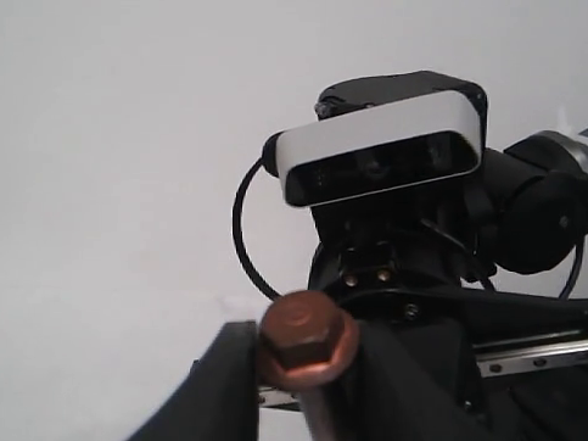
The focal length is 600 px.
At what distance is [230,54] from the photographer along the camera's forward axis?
622mm

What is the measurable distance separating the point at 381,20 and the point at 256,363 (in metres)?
0.57

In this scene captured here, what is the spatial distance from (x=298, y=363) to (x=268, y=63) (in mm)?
559

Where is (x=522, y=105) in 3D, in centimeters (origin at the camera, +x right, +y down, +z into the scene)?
(25.5, -12.8, 66.9)

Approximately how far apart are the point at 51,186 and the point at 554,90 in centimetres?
56.6

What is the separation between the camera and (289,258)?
29.00 inches

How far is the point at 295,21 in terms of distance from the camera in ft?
2.01

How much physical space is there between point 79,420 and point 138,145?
0.28 meters

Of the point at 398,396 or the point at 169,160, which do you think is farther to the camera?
the point at 169,160

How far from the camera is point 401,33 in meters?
0.62

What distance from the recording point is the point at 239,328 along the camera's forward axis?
112 mm

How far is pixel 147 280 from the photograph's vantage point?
2.398ft

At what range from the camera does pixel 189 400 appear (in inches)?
3.42

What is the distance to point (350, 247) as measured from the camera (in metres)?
0.25

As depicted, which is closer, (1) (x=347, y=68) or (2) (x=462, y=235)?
(2) (x=462, y=235)

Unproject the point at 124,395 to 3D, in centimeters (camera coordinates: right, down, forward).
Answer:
(-16.0, 16.5, 57.8)

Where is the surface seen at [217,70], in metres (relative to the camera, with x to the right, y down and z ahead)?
(-0.080, -0.158, 0.628)

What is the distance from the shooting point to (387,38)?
2.053ft

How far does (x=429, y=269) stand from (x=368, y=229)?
31 mm

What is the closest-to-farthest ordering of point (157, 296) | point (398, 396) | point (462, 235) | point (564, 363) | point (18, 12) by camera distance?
point (398, 396)
point (564, 363)
point (462, 235)
point (18, 12)
point (157, 296)

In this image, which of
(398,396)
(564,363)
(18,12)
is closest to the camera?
(398,396)

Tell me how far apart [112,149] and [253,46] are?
190 mm
